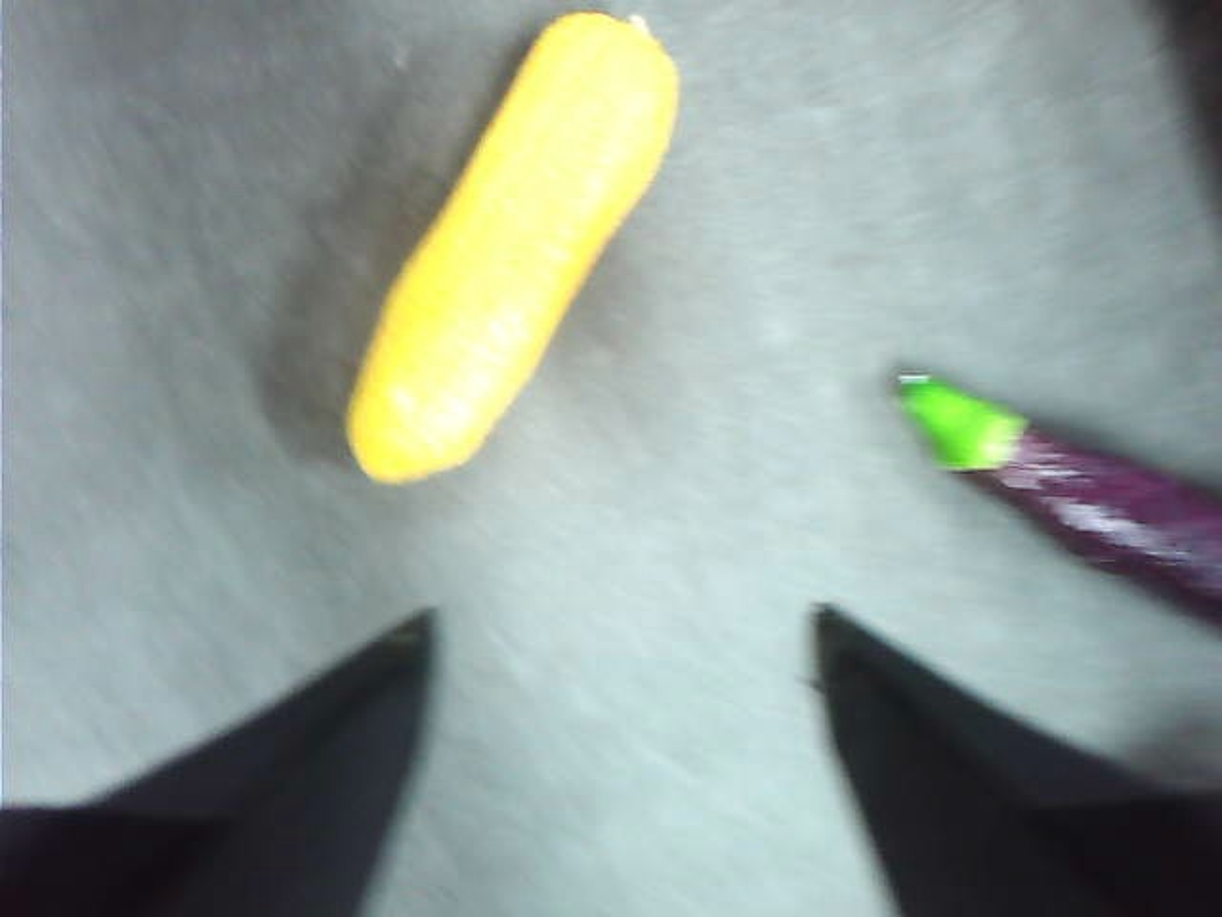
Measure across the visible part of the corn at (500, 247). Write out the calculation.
Physical size ≈ 3.9 cm
Edges: (440, 212), (578, 292)
Apparent size = sqrt((578 - 440)^2 + (292 - 212)^2) = 160 px
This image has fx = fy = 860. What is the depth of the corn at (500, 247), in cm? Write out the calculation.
Distance = focal length * physical size / apparent size = 860 * 3.9 / 160 = 21.0 cm
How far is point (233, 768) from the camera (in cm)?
8.5
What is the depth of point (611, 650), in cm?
25.0
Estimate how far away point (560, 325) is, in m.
0.25
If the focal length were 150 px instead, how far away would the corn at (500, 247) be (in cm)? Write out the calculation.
Distance = focal length * physical size / apparent size = 150 * 3.9 / 160 = 3.7 cm
